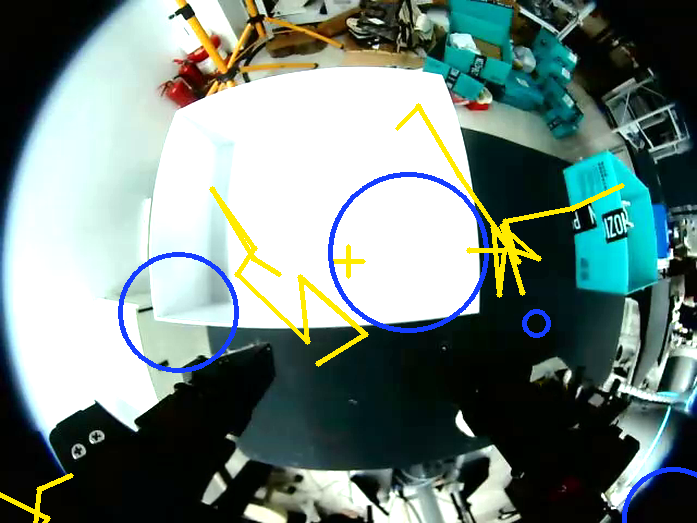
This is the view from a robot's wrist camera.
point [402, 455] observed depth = 13.7 inches.
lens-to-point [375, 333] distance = 13.6 inches.
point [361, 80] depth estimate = 8.8 inches.
